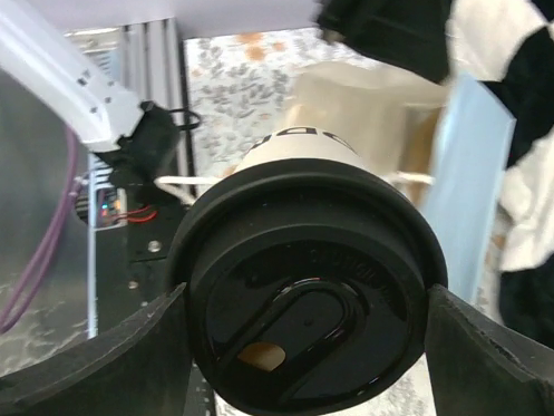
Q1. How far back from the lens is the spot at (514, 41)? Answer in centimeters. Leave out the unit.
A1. 58.7

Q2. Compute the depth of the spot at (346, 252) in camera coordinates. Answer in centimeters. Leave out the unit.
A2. 13.2

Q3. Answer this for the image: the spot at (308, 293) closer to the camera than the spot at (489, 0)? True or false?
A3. true

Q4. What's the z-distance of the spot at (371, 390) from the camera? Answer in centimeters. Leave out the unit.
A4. 15.1

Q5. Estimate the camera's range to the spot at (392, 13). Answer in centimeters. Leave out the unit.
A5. 27.2

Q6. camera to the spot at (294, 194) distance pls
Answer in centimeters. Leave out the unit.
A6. 13.7

